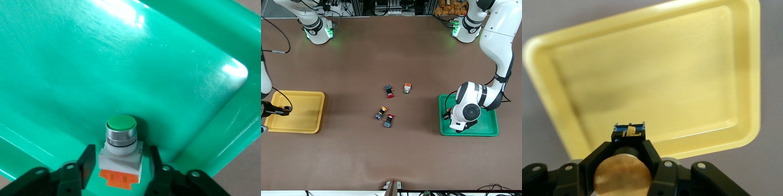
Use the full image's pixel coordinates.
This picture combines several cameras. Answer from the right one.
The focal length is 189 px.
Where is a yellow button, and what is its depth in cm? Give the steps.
Pixel: (623, 173)
Edges: (594, 174), (650, 174)
Size in pixels = 650 - 594 = 56 px
True size ≈ 3.8 cm
Depth = focal length × true size / size in pixels = 189 × 3.8 / 56 = 12.8 cm
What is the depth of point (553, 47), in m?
0.284
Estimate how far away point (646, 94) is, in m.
0.320
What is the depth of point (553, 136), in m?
0.350
